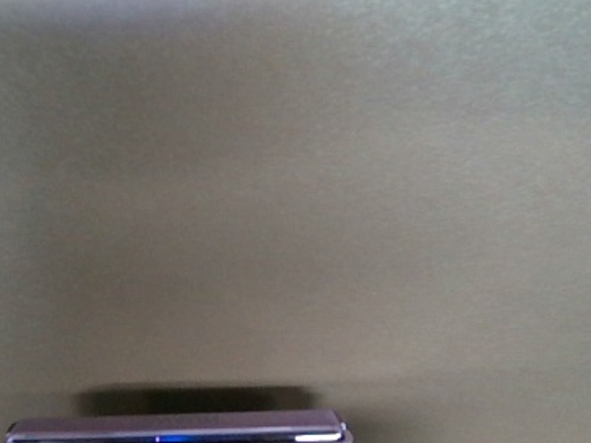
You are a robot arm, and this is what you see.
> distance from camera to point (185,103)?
124 millimetres
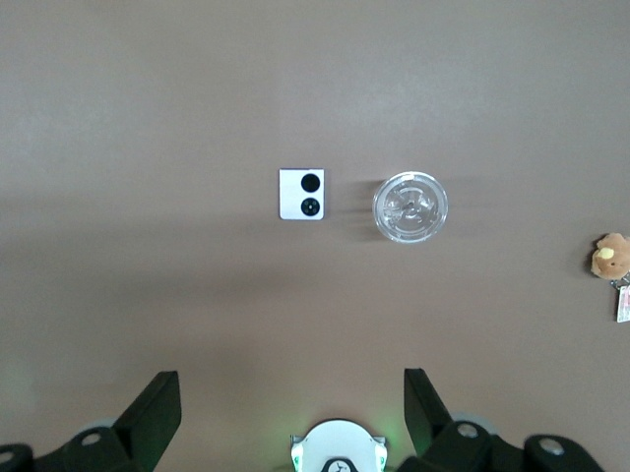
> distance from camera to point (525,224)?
643 millimetres
